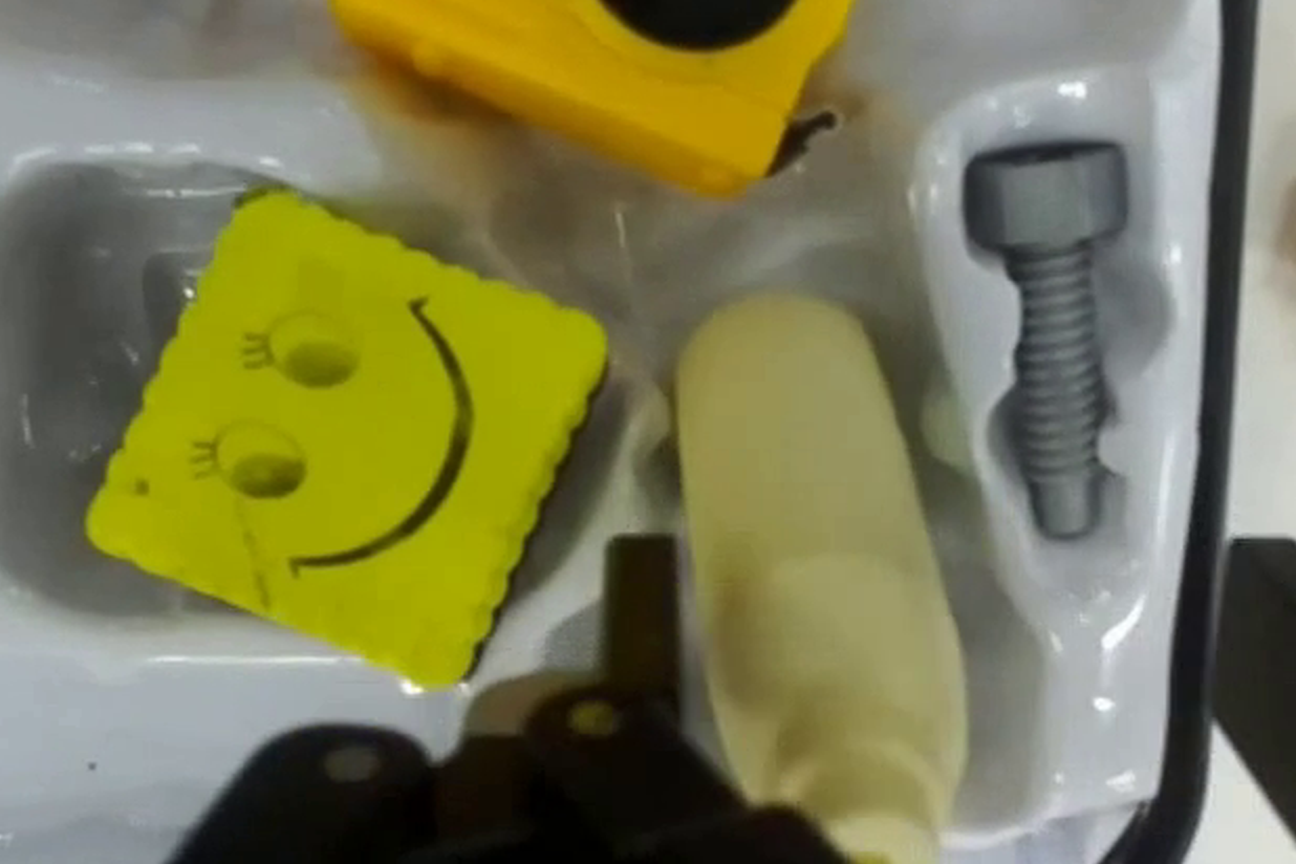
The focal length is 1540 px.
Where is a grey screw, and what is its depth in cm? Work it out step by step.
Pixel: (1047, 187)
Edge pixels: (1045, 145), (1045, 533)
Size in the image = 533 - 145 = 388 px
Actual size: about 5.2 cm
Distance = focal length * actual size / size in the image = 1540 * 5.2 / 388 = 20.6 cm
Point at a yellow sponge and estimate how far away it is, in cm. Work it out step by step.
Pixel: (338, 456)
Edge pixels: (164, 354), (535, 516)
Size in the image = sqrt((535 - 164)^2 + (516 - 354)^2) = 405 px
Actual size: about 4.9 cm
Distance = focal length * actual size / size in the image = 1540 * 4.9 / 405 = 18.6 cm
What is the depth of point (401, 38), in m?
0.19
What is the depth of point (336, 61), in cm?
19.6
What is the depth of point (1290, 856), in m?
0.28
